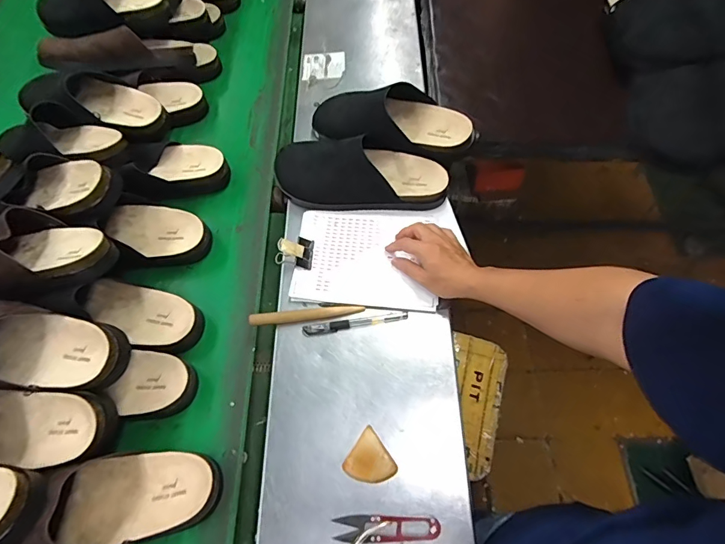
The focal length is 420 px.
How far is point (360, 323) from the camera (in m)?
0.59
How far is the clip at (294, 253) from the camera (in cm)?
64.3
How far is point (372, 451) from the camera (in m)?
0.52
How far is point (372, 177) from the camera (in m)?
0.63
